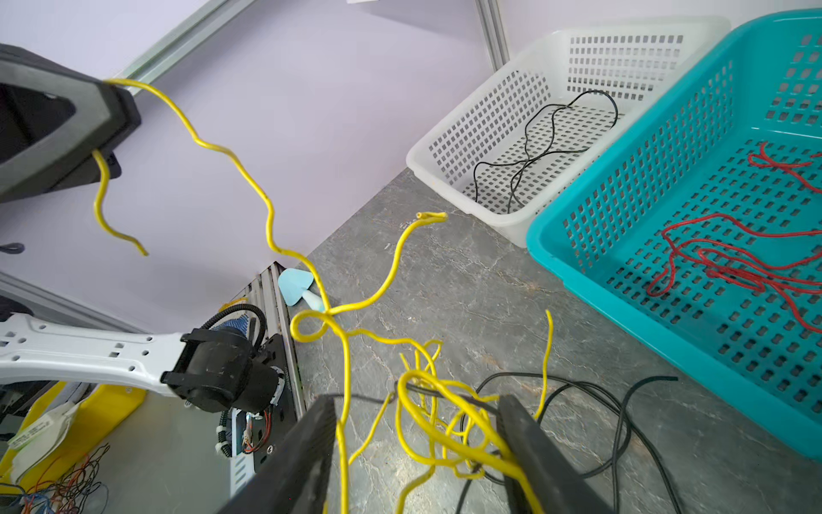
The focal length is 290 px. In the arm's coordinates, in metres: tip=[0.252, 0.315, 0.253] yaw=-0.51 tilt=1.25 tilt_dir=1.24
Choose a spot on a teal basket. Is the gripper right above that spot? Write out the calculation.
Teal basket: pixel (674, 172)
Spot straight below the gripper: (424, 418)
Offset right in the picture ~ 0.227 m
Offset up in the picture ~ 0.252 m
Picture right, in the arm's axes = (cos(yaw), sin(yaw)) = (cos(-0.51), sin(-0.51)) = (0.873, -0.488)
Picture up, in the arm's axes = (-sin(yaw), cos(yaw)) = (0.488, 0.873)
Move = offset right * picture right + offset up * picture up = 0.227 * (0.873, -0.488) + 0.252 * (0.488, 0.873) = (0.321, 0.109) m
New position = tip + move = (0.252, 0.315) + (0.321, 0.109) = (0.573, 0.424) m
Distance to move = sqrt(0.321**2 + 0.109**2) = 0.339 m
Lined up (within 0.02 m)? 0.339 >= 0.02, so no
